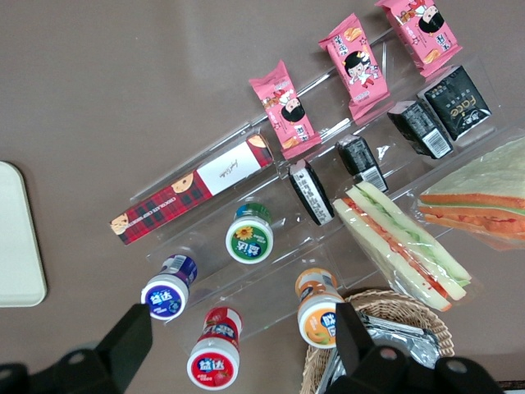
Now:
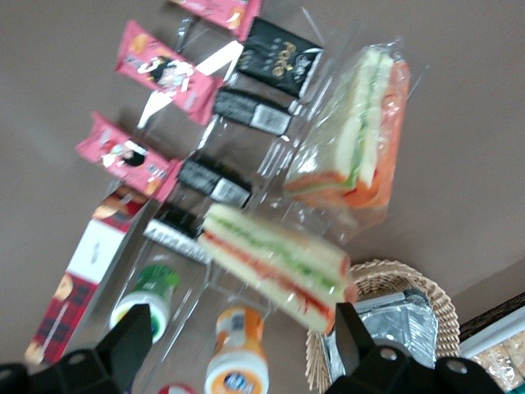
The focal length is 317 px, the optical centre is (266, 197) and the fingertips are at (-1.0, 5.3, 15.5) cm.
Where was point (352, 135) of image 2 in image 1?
out of view
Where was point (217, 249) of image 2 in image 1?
[355, 215]
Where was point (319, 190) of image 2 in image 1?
[476, 209]
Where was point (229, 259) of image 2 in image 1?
[364, 227]
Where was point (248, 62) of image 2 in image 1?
[438, 94]
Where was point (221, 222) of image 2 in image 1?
[368, 196]
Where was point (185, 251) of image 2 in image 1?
[313, 205]
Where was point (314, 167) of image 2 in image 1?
[486, 189]
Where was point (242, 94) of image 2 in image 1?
[429, 115]
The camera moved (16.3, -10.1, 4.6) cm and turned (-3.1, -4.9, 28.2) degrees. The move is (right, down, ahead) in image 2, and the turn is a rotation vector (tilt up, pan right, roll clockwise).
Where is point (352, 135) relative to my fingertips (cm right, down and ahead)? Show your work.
Same point in image 1: out of view, so can't triangulate
Depth ≈ 20.7 cm
Right of the camera = (x - centre x) × depth / focal length = (352 - 266) × 20.7 / 317 = 5.6 cm
Down from the camera = (y - centre y) × depth / focal length = (135 - 197) × 20.7 / 317 = -4.0 cm
From the fingertips = (right, down, depth) - fingertips = (5.6, -4.0, 20.7) - (-1.0, 5.3, 15.5) = (6.6, -9.3, 5.2) cm
Between the fingers? no
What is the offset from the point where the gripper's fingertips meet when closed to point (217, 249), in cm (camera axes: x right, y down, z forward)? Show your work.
Same point in image 1: (355, 215)
Lens distortion: small
With the camera's turn undone = (355, 215) rotated by (3.1, 4.9, -28.2) degrees = (378, 147)
Shift in x = 378 - 217 = 161 px
Pixels from centre = 378 - 266 = 112 px
Depth = (focal length × move right - pixels from centre × move ahead) / shift = (317 × 16.3 - 112 × 4.6) / 161 = (5167.1 - 515.2) / 161 = 4651.9 / 161 = 28.9 cm
Right of the camera = (x - centre x) × depth / focal length = (217 - 266) × 28.9 / 317 = -4.5 cm
Down from the camera = (y - centre y) × depth / focal length = (249 - 197) × 28.9 / 317 = 4.7 cm
From the fingertips = (right, down, depth) - fingertips = (-4.5, 4.7, 28.9) - (-1.0, 5.3, 15.5) = (-3.5, -0.6, 13.4) cm
Between the fingers? no
